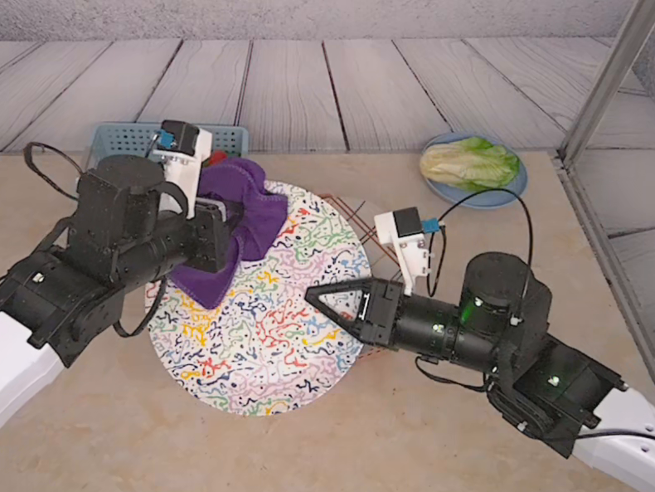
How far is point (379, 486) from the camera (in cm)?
83.8
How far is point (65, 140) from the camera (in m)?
1.248
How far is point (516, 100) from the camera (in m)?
1.188
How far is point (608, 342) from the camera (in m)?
0.990
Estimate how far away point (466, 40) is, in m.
1.085
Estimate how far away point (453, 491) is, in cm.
83.1
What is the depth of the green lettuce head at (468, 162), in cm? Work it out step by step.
Real size ≈ 17.6 cm
Edge pixels: (421, 150), (516, 174)
Apparent size = sqrt((516 - 421)^2 + (174 - 150)^2) = 98 px
Focal length ≈ 630 px
Depth = focal length * real size / apparent size = 630 * 17.6 / 98 = 113.1 cm
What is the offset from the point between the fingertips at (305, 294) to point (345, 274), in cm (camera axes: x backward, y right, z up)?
0.0, 4.3, 2.2
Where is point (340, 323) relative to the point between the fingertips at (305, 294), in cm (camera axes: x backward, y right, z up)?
3.5, 3.2, -2.4
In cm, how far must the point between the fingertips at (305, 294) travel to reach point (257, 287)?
5.5
